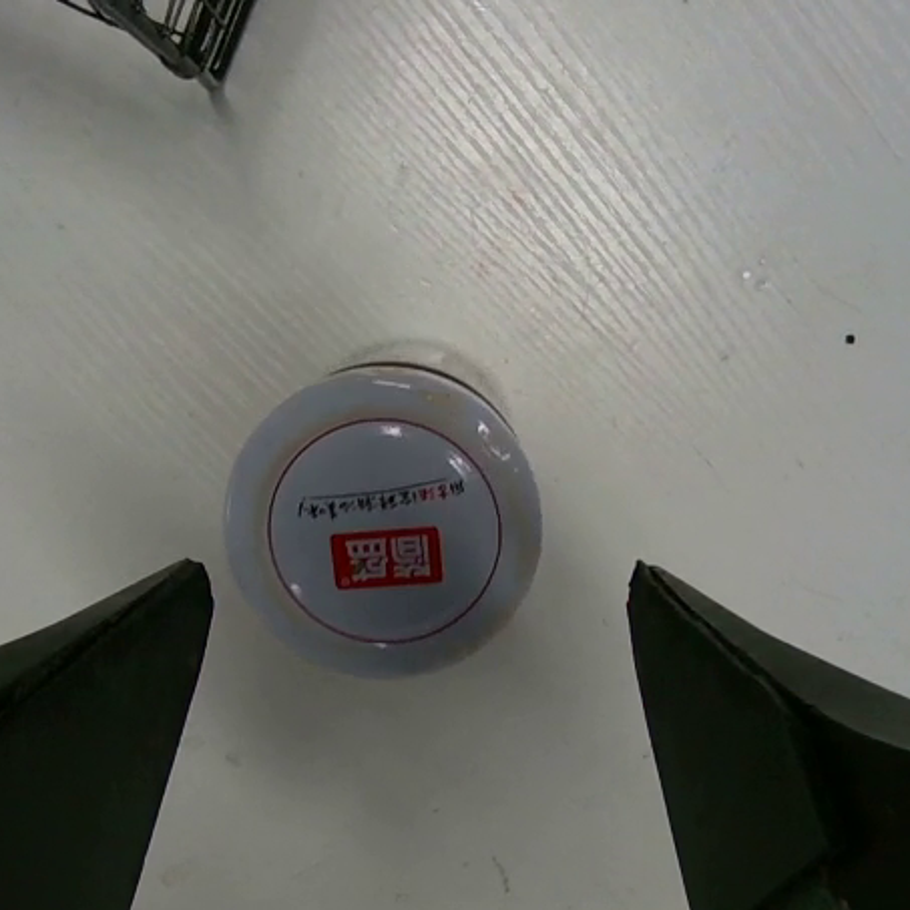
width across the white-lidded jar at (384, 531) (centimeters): 6
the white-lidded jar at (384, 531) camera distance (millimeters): 148
